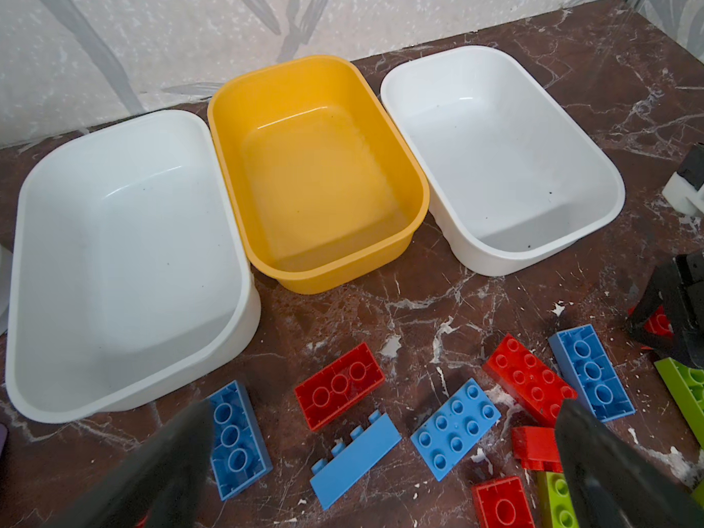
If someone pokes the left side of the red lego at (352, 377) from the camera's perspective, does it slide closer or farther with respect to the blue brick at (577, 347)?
closer
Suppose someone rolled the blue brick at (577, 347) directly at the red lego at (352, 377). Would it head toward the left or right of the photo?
left
